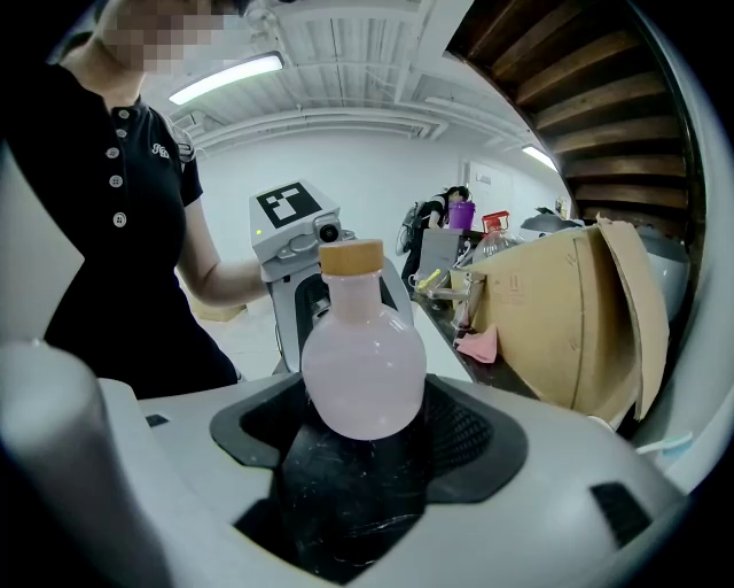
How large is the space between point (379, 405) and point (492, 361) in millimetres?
382

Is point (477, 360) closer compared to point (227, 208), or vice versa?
point (477, 360)

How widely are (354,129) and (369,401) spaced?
302.6 cm

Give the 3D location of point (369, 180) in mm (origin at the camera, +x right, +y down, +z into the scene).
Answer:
(35, -1562, 2235)

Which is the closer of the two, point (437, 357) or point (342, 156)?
point (437, 357)

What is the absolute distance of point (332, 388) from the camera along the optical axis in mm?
69

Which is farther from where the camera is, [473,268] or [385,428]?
[473,268]

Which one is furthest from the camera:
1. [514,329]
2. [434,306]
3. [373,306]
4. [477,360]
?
[434,306]

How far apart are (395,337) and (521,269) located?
14.20 inches

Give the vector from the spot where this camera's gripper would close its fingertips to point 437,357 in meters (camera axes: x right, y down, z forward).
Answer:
(0.168, 0.100, 0.263)

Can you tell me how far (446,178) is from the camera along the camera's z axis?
7.185 feet

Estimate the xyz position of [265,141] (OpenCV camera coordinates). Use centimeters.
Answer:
(-152.2, -222.9, 190.3)

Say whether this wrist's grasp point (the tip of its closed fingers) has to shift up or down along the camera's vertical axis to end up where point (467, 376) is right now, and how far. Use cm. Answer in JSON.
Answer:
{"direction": "down", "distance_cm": 11.9}

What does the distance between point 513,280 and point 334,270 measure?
39.9 centimetres

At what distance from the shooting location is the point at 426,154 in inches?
81.97

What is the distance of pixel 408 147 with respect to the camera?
2.055m

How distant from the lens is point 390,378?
2.60 inches

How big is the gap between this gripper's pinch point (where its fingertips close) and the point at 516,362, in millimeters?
396

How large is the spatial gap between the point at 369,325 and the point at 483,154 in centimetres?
339.7

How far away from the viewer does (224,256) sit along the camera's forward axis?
8.054ft

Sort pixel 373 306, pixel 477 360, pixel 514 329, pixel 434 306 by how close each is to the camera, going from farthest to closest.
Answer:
pixel 434 306 > pixel 477 360 > pixel 514 329 > pixel 373 306

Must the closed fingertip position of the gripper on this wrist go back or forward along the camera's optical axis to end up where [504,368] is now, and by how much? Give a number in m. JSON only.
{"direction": "forward", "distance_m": 0.206}

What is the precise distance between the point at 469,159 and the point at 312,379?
128.26 inches

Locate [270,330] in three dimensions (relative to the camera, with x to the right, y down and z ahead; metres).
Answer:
(-1.088, 0.438, 1.779)

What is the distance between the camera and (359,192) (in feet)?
7.515

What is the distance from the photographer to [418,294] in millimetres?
747

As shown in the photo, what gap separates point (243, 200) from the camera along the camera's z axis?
2178 millimetres
